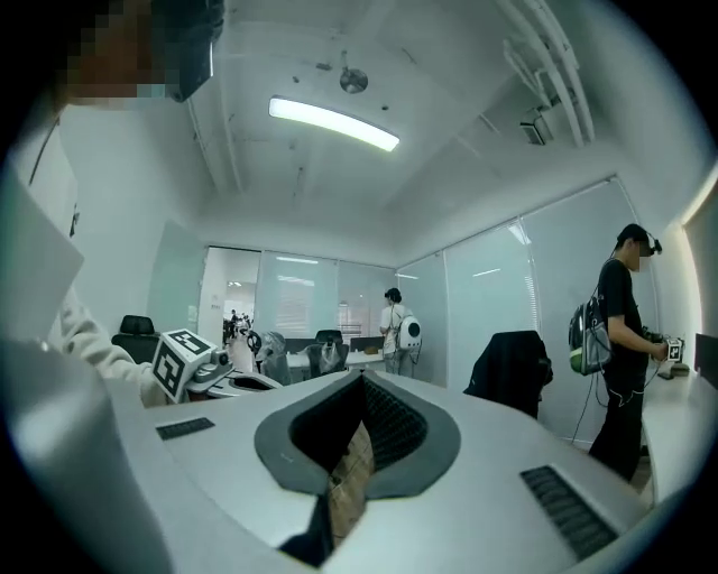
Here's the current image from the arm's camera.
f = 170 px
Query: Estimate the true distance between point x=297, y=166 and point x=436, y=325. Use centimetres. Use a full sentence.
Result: The Euclidean distance from point x=297, y=166 to point x=436, y=325 measures 327.5 centimetres.
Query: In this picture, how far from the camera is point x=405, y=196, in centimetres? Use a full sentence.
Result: In this image, the depth of point x=405, y=196 is roughly 303.6 centimetres.
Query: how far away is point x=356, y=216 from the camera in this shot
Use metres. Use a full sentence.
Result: From where the picture was taken, point x=356, y=216 is about 3.117 metres away.
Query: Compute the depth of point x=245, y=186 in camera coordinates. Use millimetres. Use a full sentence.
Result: Relative to the camera, point x=245, y=186 sits at a depth of 2390 millimetres.
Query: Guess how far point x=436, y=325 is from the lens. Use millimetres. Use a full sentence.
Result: From the viewpoint of this photo, point x=436, y=325 is 2349 millimetres away.
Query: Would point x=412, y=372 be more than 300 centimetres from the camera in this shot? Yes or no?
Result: no
